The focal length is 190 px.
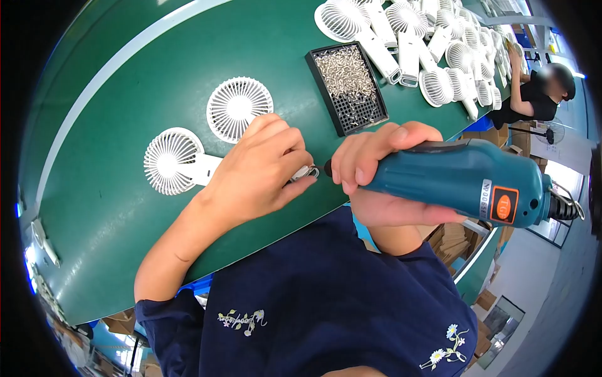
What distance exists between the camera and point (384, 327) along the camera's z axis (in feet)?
0.571

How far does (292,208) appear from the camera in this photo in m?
0.303

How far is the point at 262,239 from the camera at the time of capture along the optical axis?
0.966ft

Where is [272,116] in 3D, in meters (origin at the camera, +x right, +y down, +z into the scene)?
(-0.044, -0.084, 0.203)

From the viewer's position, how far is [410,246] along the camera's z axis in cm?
29.8

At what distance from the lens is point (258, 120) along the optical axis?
197 mm

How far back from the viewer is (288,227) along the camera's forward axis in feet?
1.008

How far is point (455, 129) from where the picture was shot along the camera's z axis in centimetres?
35.3

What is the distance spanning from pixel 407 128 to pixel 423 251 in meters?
0.274

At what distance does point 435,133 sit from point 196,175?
25.0 centimetres

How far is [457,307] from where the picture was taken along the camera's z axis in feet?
0.570

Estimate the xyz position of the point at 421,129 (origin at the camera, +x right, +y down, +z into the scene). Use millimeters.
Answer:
(70, -39, 104)

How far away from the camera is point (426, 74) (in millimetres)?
279

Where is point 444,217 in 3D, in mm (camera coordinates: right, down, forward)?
(89, 17, 105)
